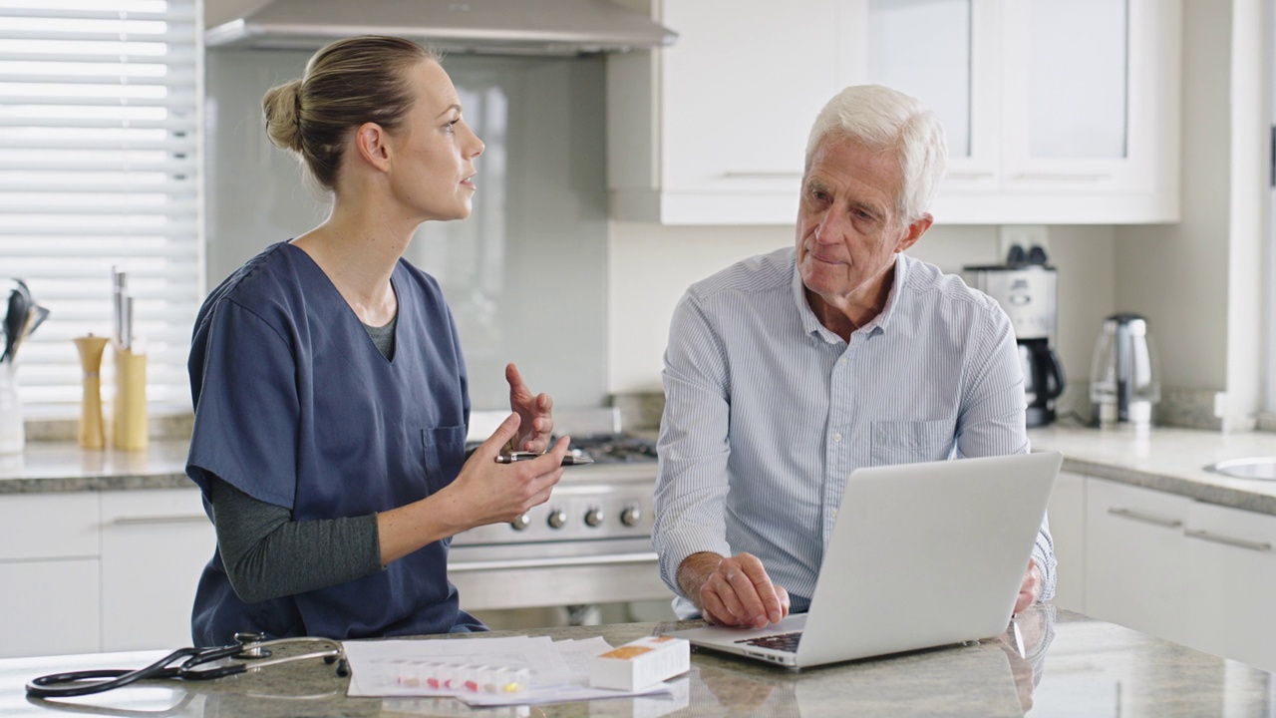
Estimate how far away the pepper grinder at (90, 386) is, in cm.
315.6
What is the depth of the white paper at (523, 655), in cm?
142.1
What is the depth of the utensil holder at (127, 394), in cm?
313.5
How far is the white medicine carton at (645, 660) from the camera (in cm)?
135.8
